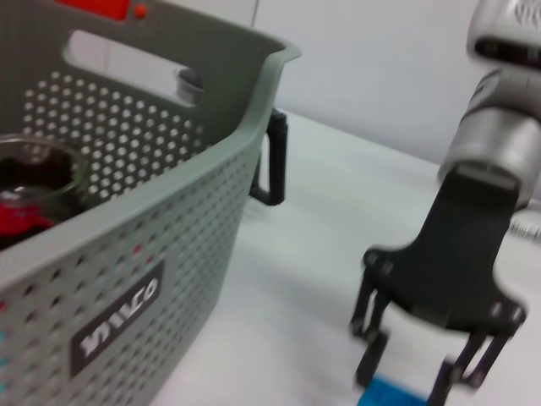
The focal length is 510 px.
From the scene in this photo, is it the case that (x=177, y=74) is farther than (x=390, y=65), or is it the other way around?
(x=390, y=65)

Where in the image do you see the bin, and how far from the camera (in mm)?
(168, 221), 206 mm

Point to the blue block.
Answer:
(388,396)

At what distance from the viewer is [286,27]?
32.97 inches

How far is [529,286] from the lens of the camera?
52.6 cm

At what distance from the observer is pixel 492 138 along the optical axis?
0.323 meters

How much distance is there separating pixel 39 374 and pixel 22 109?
0.285 m

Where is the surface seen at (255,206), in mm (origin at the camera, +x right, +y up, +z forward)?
(-10, 0, 536)

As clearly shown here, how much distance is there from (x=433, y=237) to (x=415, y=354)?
12.2 centimetres

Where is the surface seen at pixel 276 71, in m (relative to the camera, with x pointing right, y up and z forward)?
(0.006, 0.066, 0.253)

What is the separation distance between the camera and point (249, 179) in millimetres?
312

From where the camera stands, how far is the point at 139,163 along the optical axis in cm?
38.6

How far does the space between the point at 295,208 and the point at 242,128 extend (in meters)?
0.308

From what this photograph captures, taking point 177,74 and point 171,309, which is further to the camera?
point 177,74

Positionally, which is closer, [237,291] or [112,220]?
[112,220]

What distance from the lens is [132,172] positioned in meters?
0.390

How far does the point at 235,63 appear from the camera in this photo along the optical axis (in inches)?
13.04

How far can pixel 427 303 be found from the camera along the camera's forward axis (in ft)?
0.918

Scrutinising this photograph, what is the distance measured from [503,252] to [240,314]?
13.93 inches
